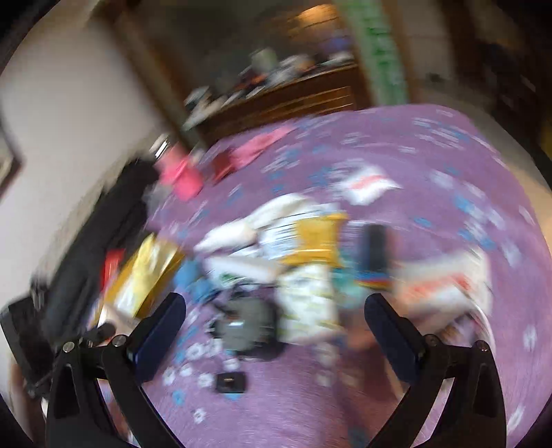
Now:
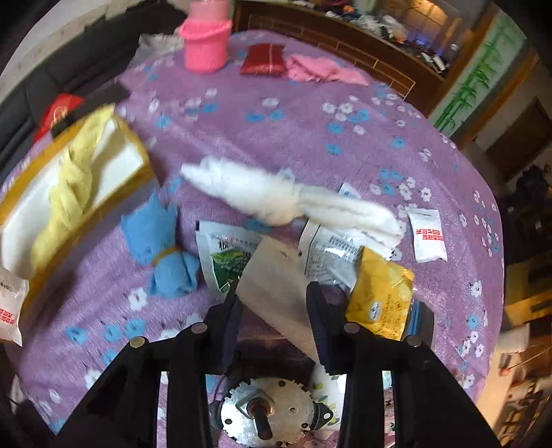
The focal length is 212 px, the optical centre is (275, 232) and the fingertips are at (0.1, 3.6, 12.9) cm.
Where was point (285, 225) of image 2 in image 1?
[253, 243]
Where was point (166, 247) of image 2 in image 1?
[196, 278]
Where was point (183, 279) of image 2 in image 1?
[206, 287]
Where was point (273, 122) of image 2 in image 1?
[237, 199]
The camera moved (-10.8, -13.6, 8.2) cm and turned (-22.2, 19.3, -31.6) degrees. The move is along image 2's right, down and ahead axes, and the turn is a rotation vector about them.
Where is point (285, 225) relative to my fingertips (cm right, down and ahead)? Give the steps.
Match in image 1: (253, 243)
Lens distortion: small
Corrected for the turn = (253, 243) rotated by (22.2, -19.3, 31.6) degrees = (196, 120)
Disparity in y = 120 - 225 = -105 px
Pixels from centre = 120 - 232 = -112 px
Depth = (focal length · move down - pixels from centre · move ahead) / disparity = (212 · (-13.6) - (-112) · 8.2) / (-105) = (-2883.2 - (-918.4)) / (-105) = -1964.8 / (-105) = 18.7 cm
Right of the camera = (x - centre x) · depth / focal length = (285 - 275) · 18.7 / 212 = 0.9 cm
Down from the camera = (y - centre y) · depth / focal length = (225 - 232) · 18.7 / 212 = -0.6 cm
Offset = (right, down, depth) - fingertips = (0.9, -0.6, 18.7) - (0.1, 3.6, 12.9) = (0.8, -4.2, 5.8) cm
Is that point where the fingertips would close? no
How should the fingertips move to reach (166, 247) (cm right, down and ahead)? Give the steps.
Match in image 1: (196, 278)
Lens distortion: large, but it has little effect on this depth
Corrected for the turn = (196, 278) rotated by (22.2, -19.3, 31.6) degrees = (105, 114)
Disparity in y = 114 - 247 = -133 px
Pixels from centre = 114 - 232 = -118 px
Depth = (focal length · move down - pixels from centre · move ahead) / disparity = (212 · (-13.6) - (-118) · 8.2) / (-133) = (-2883.2 - (-967.6)) / (-133) = -1915.6 / (-133) = 14.4 cm
Right of the camera ≈ -8.2 cm
Down from the camera ≈ 1.1 cm
Offset = (right, down, depth) - fingertips = (-8.2, 1.1, 14.4) - (0.1, 3.6, 12.9) = (-8.3, -2.5, 1.5) cm
Is that point where the fingertips would close? no
